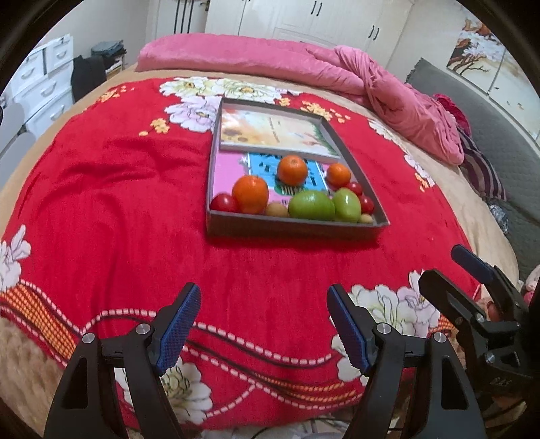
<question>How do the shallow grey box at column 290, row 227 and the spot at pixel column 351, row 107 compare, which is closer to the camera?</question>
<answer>Looks like the shallow grey box at column 290, row 227.</answer>
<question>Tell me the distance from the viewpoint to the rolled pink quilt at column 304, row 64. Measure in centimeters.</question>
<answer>Roughly 59.7 cm from the viewpoint.</answer>
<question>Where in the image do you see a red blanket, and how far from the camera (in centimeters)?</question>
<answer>column 118, row 203, 19.7 cm</answer>
